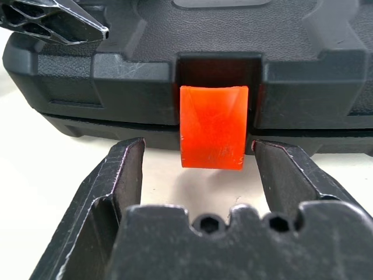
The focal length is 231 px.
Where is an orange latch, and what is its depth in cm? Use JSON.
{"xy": [211, 125], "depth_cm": 9.6}
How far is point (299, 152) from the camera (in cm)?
8.2
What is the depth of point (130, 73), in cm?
10.1
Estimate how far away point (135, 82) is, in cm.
10.1
